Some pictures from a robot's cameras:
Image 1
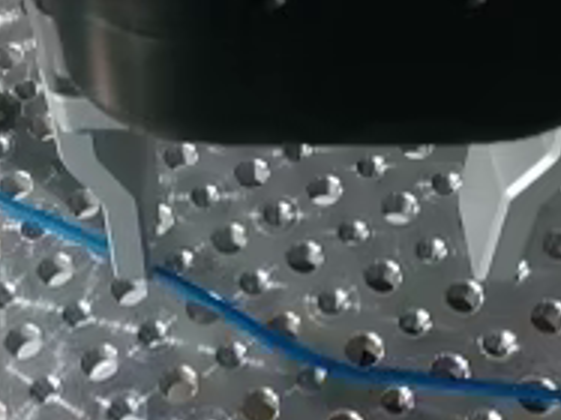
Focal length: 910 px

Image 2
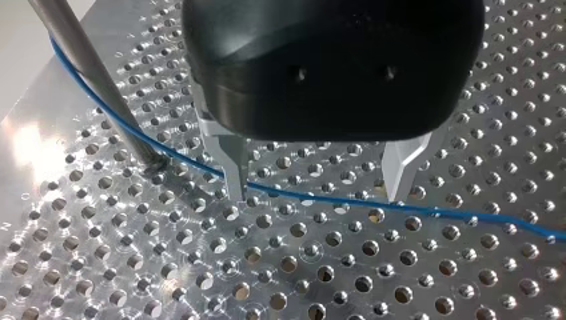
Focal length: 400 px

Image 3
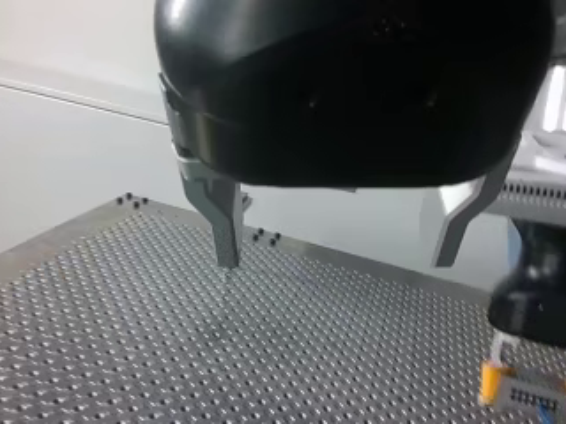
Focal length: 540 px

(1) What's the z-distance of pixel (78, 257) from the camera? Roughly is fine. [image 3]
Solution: 708 millimeters.
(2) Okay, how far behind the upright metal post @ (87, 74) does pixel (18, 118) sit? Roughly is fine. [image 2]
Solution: 96 millimeters.
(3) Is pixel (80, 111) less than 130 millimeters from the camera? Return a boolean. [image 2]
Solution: False
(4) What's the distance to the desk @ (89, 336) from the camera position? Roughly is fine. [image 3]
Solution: 554 millimeters.
